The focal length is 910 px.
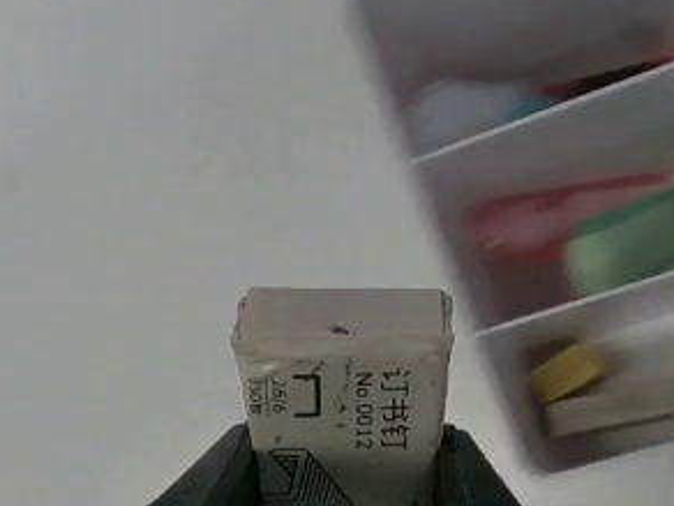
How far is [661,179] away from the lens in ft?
1.06

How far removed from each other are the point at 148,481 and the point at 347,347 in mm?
315

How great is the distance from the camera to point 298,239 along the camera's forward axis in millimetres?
401

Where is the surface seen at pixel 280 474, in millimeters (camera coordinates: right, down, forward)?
(-8, 32, 131)

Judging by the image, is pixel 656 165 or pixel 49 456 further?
pixel 49 456

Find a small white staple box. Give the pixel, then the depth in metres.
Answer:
[345,456], 0.129 metres

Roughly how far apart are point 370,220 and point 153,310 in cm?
11.1

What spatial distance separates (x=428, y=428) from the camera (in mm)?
126

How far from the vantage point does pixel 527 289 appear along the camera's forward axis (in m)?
0.33

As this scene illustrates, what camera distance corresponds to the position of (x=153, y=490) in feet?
1.33

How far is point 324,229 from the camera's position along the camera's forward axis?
397 mm

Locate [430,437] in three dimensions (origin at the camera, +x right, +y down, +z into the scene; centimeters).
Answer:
(1.3, 2.6, 12.7)

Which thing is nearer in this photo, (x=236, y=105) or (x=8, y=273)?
(x=236, y=105)

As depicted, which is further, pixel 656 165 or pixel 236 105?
pixel 236 105

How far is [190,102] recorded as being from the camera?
434mm

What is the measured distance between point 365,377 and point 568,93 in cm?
20.5

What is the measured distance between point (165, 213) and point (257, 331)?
0.32 meters

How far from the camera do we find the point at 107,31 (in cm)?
45.8
